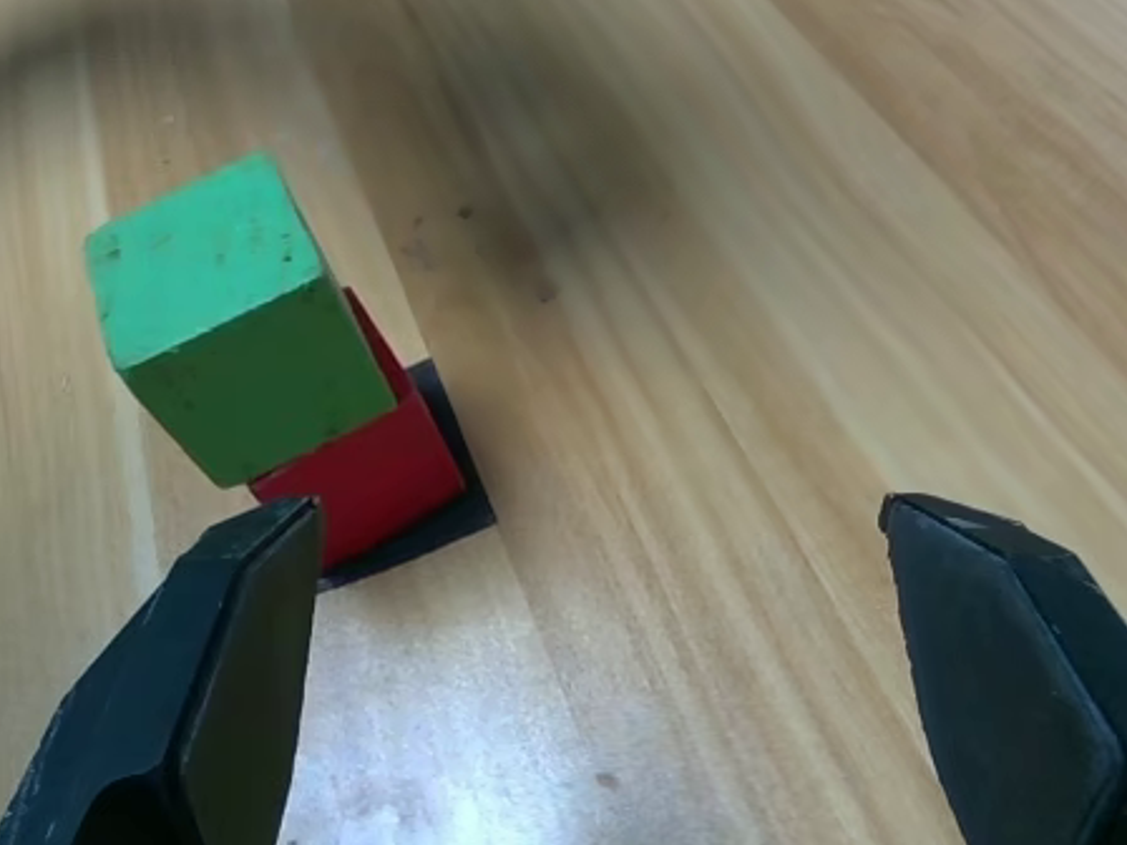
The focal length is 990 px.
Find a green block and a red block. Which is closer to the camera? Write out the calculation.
Green block: pixel (230, 330), depth ≈ 17.7 cm
Red block: pixel (388, 474), depth ≈ 22.1 cm
Comparison: 17.7 < 22.1
Closer to the camera: green block
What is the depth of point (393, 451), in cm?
21.7
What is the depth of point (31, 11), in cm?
40.9
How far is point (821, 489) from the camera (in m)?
0.22
